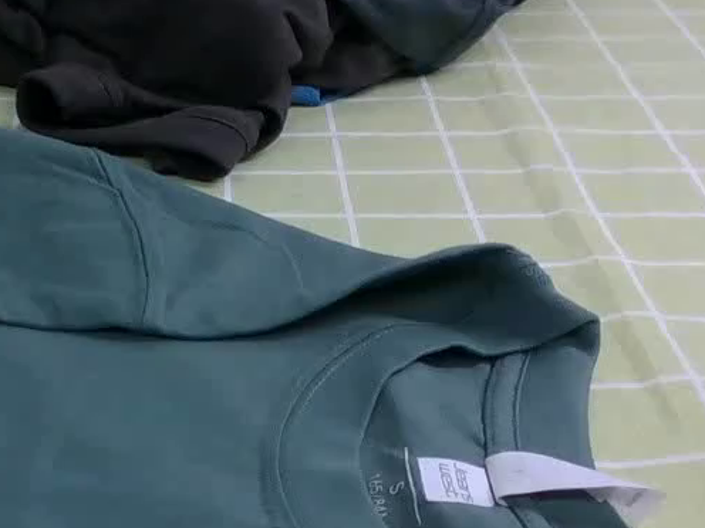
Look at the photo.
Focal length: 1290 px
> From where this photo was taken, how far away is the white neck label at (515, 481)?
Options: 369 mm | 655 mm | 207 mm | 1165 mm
369 mm
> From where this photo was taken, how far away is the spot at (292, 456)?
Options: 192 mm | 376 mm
376 mm
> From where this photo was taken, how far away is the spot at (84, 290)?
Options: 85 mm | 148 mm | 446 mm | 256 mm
446 mm
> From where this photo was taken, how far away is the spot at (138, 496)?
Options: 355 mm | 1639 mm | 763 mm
355 mm
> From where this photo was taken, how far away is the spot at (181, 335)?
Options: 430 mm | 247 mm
430 mm
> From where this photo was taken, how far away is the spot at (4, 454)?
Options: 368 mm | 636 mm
368 mm
